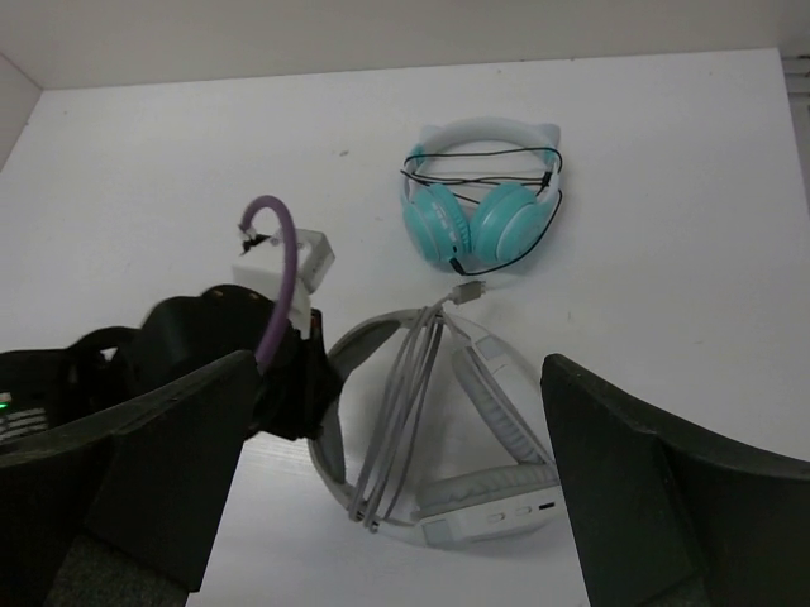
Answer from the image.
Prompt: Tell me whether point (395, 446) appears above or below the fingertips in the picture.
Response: below

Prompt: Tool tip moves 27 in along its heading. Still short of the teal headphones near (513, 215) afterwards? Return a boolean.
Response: false

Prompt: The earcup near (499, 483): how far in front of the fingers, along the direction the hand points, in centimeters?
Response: approximately 5.4 cm

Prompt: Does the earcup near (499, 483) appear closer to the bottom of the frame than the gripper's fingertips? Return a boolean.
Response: true

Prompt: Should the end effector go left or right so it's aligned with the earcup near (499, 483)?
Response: right

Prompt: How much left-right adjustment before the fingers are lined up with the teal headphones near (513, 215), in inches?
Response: right 3.9 in

